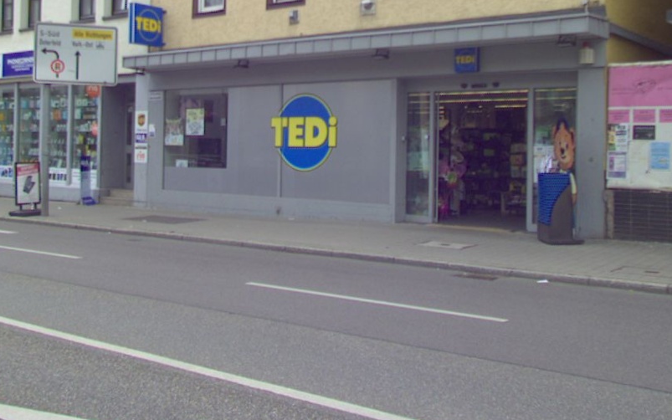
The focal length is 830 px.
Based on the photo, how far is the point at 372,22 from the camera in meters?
15.5

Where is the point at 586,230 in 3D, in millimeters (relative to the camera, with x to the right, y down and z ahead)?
(3822, 279, 13432)

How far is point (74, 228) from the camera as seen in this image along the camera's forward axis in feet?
51.1

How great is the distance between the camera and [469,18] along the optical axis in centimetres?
1439

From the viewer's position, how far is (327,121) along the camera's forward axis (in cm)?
1622

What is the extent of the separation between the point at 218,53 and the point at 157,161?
11.7ft

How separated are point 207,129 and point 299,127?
8.98ft

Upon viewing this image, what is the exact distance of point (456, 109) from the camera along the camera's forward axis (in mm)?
19921

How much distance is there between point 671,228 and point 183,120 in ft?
35.4

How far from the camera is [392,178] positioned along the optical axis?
15.4 metres

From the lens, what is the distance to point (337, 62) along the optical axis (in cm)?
1594

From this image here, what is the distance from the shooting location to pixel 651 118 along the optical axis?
504 inches

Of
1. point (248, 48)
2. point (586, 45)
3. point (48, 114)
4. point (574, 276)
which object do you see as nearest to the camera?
point (574, 276)

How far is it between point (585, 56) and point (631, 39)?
1388 millimetres

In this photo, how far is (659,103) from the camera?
12.8 meters

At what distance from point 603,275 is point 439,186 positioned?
18.2ft

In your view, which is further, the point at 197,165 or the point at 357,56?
the point at 197,165

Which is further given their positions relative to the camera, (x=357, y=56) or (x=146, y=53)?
(x=146, y=53)

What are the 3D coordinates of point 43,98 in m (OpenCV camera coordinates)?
(-7.90, -2.90, 21.75)

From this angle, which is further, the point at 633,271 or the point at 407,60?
the point at 407,60

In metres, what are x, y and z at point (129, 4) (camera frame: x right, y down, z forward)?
(-5.18, -4.99, 20.19)

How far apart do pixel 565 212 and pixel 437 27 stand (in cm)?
384

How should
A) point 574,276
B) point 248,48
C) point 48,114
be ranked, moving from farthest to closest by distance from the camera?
point 48,114 → point 248,48 → point 574,276
